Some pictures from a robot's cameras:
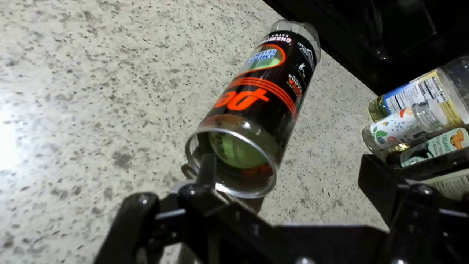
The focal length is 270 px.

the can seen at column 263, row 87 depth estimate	22.0 centimetres
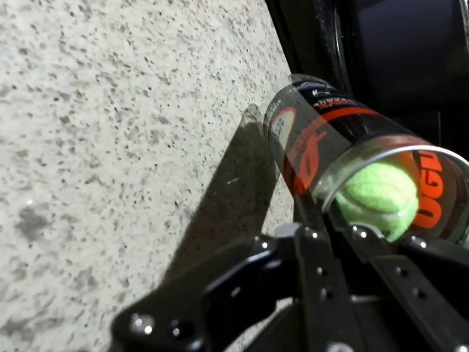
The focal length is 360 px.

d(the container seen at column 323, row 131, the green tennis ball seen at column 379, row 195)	4.1 centimetres
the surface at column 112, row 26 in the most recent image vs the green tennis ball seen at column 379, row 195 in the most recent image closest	The green tennis ball seen at column 379, row 195 in the most recent image
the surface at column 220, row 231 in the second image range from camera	29.2 centimetres
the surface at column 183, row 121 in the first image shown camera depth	25.2 centimetres
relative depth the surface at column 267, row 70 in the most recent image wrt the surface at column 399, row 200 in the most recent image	22.7 centimetres
